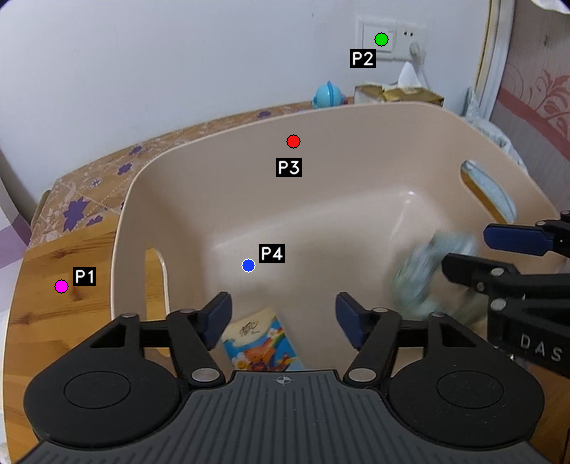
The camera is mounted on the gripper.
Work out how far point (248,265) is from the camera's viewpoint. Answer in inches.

Approximately 10.1 in.

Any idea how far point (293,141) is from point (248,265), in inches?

Approximately 4.9 in.

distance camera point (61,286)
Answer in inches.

Approximately 9.9 in.

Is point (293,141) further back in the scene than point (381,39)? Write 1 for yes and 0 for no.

0

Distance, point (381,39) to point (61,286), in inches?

Approximately 26.3 in.

